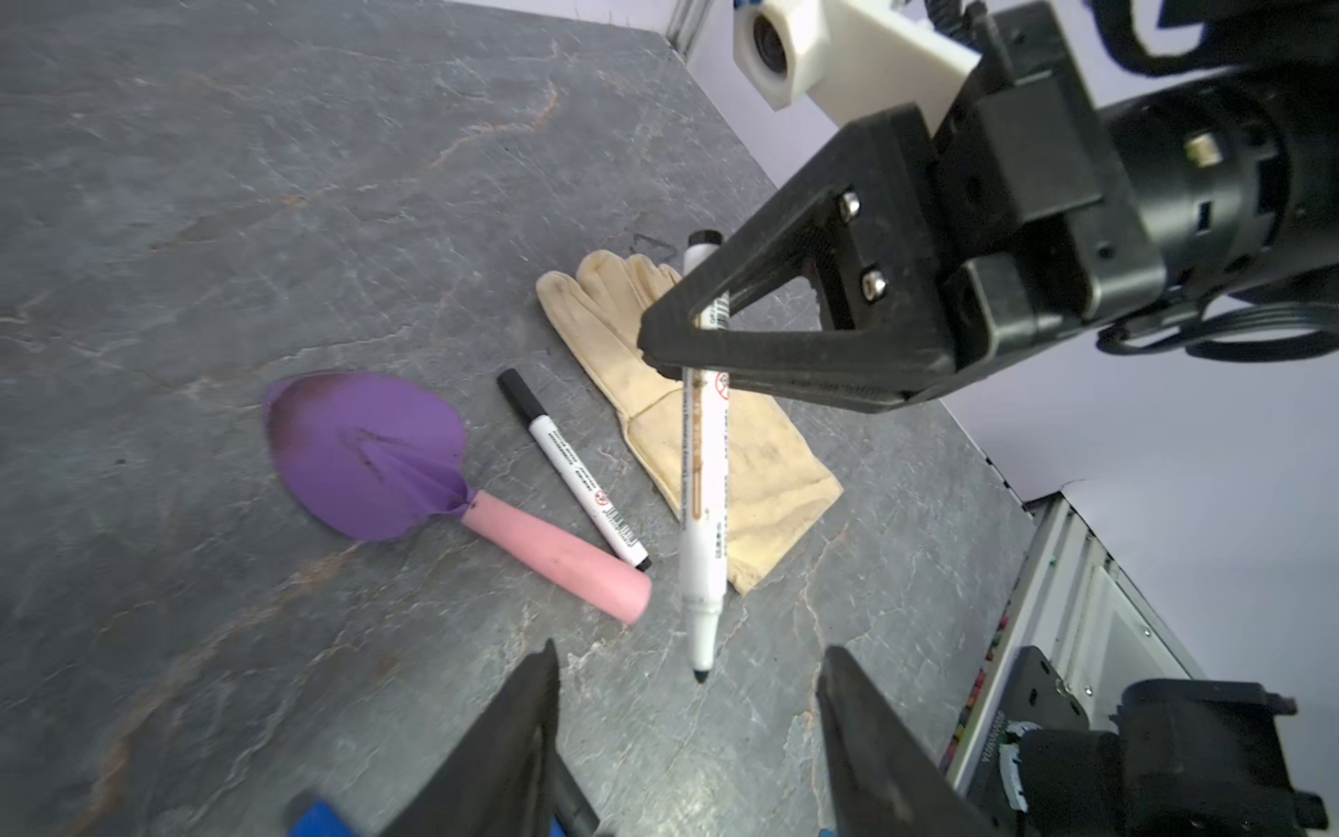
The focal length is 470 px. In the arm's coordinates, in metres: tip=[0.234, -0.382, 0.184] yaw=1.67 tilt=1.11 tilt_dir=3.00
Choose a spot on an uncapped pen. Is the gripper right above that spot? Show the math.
Uncapped pen: pixel (702, 493)
Going straight down, the gripper lands at: (518, 724)
Error right in the image ≈ 0.014 m
Error up in the image ≈ 0.046 m
Image right, in the arm's axes = (cos(yaw), sin(yaw)) = (cos(1.67), sin(1.67)) = (-0.099, 0.995)
Image up, in the arm's axes = (-sin(yaw), cos(yaw)) = (-0.995, -0.099)
Move = error right · image right + error up · image up = 0.014 · (-0.099, 0.995) + 0.046 · (-0.995, -0.099) = (-0.047, 0.009) m
Goal = tip + move = (0.234, -0.382) + (-0.047, 0.009) = (0.187, -0.373) m
Length of the move = √((-0.047)² + 0.009²) = 0.048 m
Lined up (within 0.02 m)? 0.048 ≥ 0.02, so no
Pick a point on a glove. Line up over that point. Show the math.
Glove: pixel (768, 472)
Going straight down, the gripper lands at: (518, 724)
Error right in the image ≈ 0.151 m
Error up in the image ≈ 0.148 m
Image right, in the arm's axes = (cos(yaw), sin(yaw)) = (cos(1.67), sin(1.67)) = (-0.099, 0.995)
Image up, in the arm's axes = (-sin(yaw), cos(yaw)) = (-0.995, -0.099)
Move = error right · image right + error up · image up = 0.151 · (-0.099, 0.995) + 0.148 · (-0.995, -0.099) = (-0.162, 0.136) m
Goal = tip + move = (0.234, -0.382) + (-0.162, 0.136) = (0.072, -0.246) m
Length of the move = √((-0.162)² + 0.136²) = 0.212 m
Lined up before the move (within 0.02 m)? 0.212 ≥ 0.02, so no
